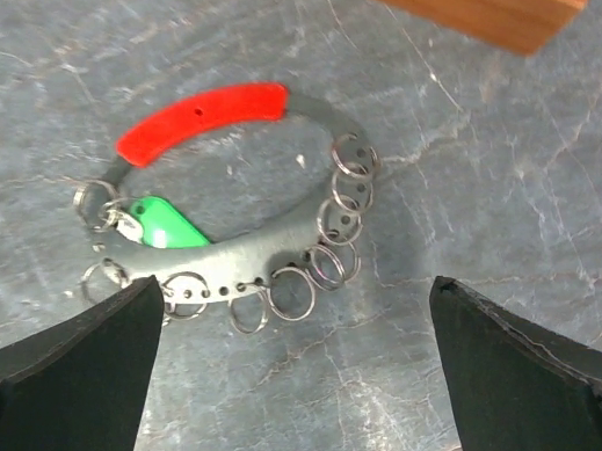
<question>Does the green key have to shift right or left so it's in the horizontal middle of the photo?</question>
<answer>right</answer>
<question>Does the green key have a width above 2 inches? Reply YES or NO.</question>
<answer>NO</answer>
